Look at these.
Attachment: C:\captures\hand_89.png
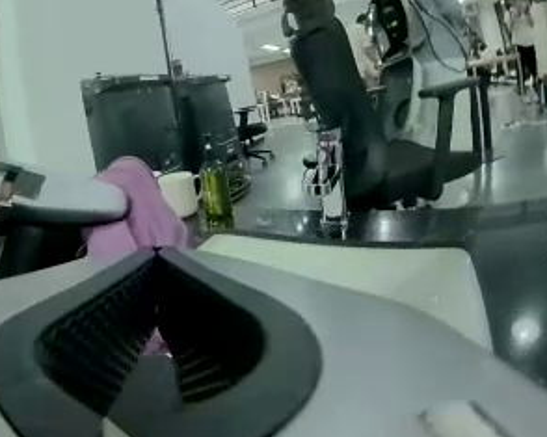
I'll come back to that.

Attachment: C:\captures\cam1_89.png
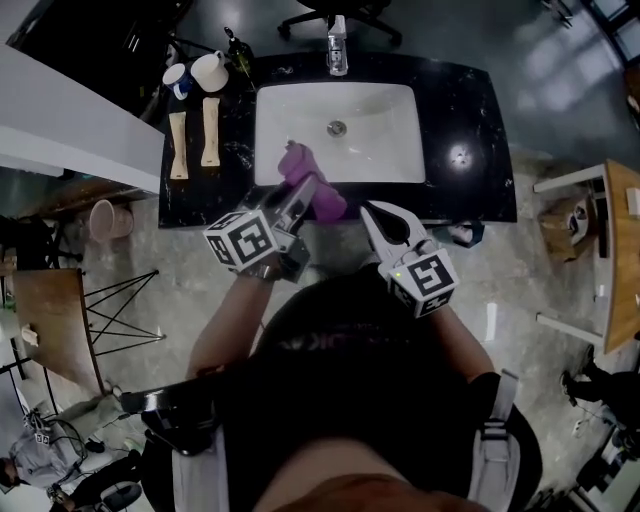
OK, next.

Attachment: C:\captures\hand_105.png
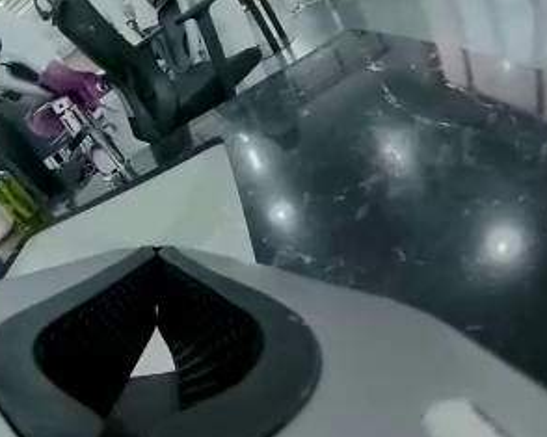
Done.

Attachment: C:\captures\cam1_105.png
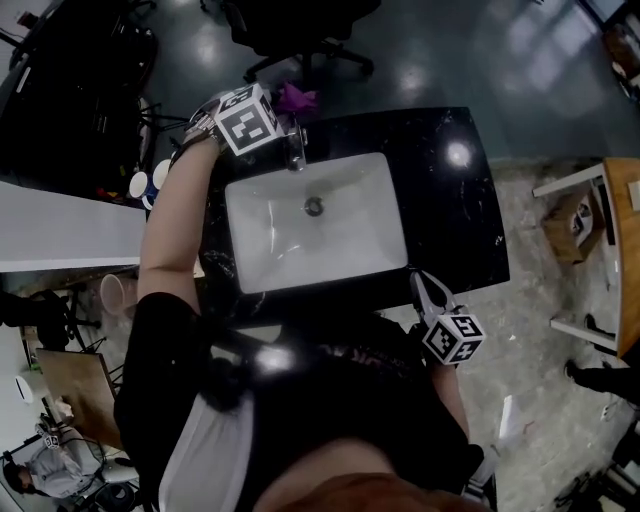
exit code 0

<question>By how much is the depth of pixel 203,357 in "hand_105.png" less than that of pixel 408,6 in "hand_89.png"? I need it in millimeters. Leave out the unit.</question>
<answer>1097</answer>
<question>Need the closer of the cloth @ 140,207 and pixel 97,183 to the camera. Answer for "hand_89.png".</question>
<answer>pixel 97,183</answer>
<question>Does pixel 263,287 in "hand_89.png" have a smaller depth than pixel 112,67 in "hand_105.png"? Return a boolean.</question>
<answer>True</answer>
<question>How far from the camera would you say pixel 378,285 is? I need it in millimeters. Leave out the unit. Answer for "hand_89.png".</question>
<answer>413</answer>
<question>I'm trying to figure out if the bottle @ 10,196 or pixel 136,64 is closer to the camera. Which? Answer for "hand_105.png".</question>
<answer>bottle @ 10,196</answer>
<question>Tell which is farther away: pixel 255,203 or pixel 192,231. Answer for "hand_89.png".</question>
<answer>pixel 255,203</answer>
